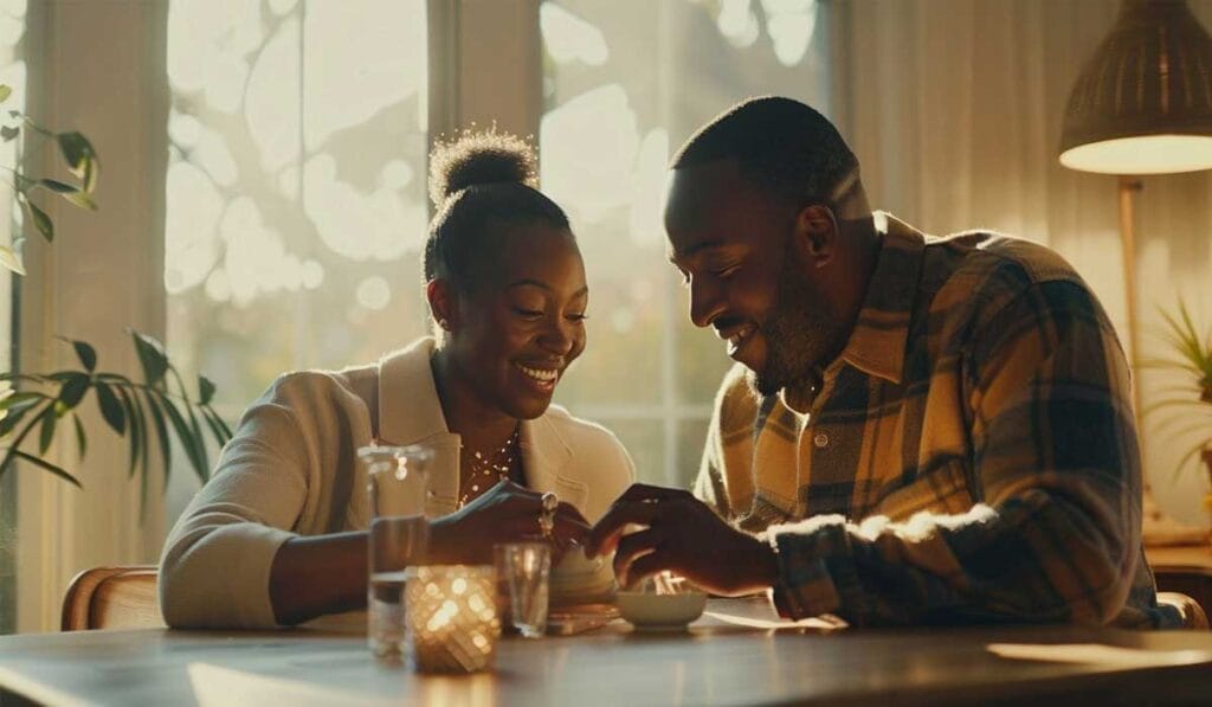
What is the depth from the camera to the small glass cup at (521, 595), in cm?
167.9
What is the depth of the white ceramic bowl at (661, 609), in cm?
173.2
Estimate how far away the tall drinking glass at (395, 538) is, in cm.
144.8
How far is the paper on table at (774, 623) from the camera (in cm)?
178.2
